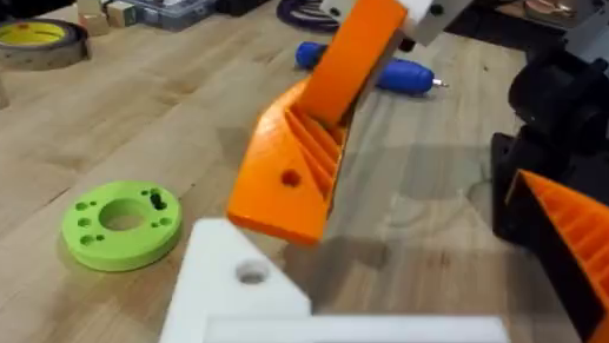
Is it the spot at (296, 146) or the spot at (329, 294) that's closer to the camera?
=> spot at (296, 146)
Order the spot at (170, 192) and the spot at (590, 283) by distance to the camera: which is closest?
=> spot at (590, 283)
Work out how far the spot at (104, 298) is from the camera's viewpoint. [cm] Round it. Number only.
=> 31
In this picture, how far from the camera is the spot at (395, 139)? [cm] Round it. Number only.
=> 53
